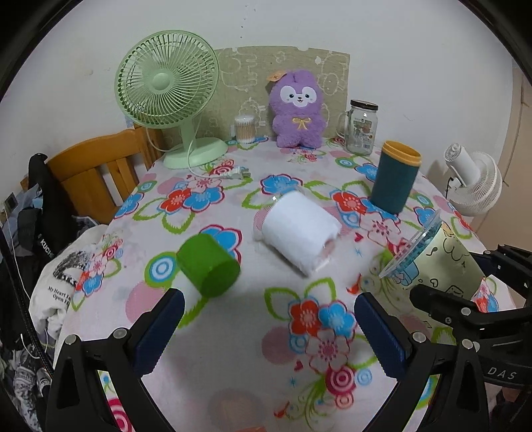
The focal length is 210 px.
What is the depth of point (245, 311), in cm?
19.2
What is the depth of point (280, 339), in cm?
17.0
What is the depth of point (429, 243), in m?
0.108
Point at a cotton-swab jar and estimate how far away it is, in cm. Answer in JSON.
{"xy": [244, 122], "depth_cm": 48.9}
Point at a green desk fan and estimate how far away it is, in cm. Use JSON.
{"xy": [167, 77], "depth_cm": 25.6}
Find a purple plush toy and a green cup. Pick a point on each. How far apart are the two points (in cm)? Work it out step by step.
Purple plush toy: at (296, 98), depth ≈ 42.1 cm
Green cup: at (203, 261), depth ≈ 18.0 cm
Gap in the image plane ≈ 37.9 cm
Depth gap = 42.1 − 18.0 = 24.1 cm
Total distance = √(gap in the image plane² + depth gap²) = √(37.9² + 24.1²) = 44.9 cm
